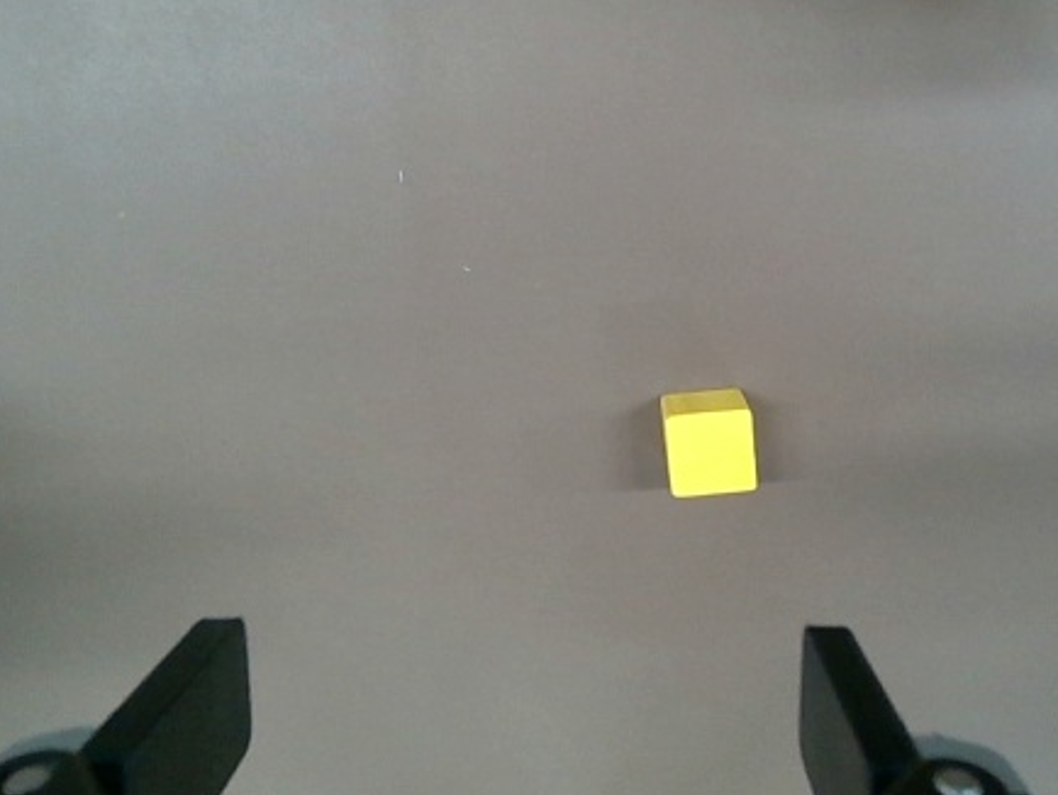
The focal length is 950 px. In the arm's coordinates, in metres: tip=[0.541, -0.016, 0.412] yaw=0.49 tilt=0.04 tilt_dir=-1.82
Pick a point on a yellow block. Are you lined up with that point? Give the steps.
Yellow block: pixel (713, 459)
Where the gripper would land: (592, 302)
Gap right in the image ≈ 0.069 m
Gap up in the image ≈ -0.085 m
Image right, in the arm's axes = (cos(yaw), sin(yaw)) = (cos(0.49), sin(0.49)) = (0.882, 0.471)
Image up, in the arm's axes = (-sin(yaw), cos(yaw)) = (-0.471, 0.882)
Move = gap right * image right + gap up * image up = 0.069 * (0.882, 0.471) + (-0.085) * (-0.471, 0.882) = (0.101, -0.042) m
Goal = tip + move = (0.541, -0.016) + (0.101, -0.042) = (0.642, -0.058) m
Distance to move = sqrt(0.101^2 + (-0.042)^2) = 0.109 m
Lined up (within 0.02 m)? 0.109 >= 0.02, so no
